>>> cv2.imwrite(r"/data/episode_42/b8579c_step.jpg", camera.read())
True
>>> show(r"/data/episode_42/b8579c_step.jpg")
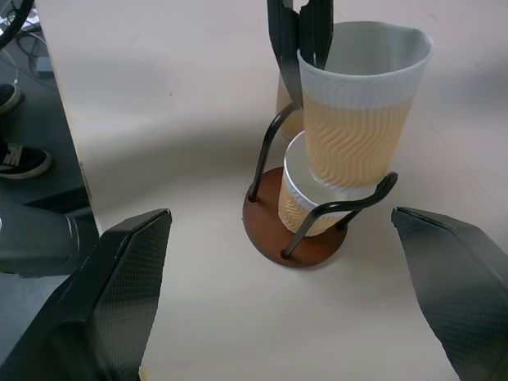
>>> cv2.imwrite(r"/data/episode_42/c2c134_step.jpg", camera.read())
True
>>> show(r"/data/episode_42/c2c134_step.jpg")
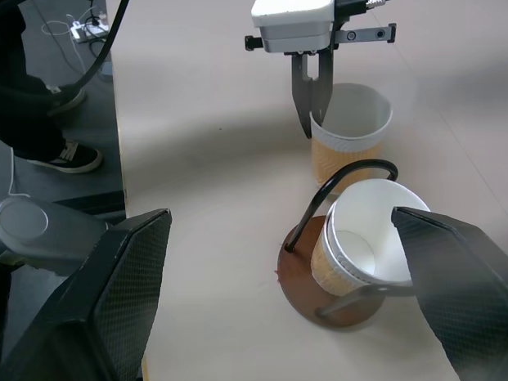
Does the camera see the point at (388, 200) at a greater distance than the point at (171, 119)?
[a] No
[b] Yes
a
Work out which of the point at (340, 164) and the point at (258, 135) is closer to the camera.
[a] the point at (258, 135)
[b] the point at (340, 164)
b
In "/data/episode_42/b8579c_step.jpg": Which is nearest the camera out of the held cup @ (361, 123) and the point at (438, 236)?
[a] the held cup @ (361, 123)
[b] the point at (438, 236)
b
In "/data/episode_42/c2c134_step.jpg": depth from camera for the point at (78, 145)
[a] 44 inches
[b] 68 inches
a
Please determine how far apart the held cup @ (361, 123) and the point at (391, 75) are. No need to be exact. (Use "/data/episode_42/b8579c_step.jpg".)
1 inch
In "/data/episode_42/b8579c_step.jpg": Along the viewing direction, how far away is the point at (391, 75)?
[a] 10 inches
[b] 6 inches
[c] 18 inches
b
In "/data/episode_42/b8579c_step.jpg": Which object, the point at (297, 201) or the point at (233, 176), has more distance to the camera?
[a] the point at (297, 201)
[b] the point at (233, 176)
b
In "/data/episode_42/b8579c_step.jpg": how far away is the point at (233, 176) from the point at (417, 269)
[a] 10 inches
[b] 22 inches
a
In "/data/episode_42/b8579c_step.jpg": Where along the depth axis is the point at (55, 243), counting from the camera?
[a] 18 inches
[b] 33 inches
a
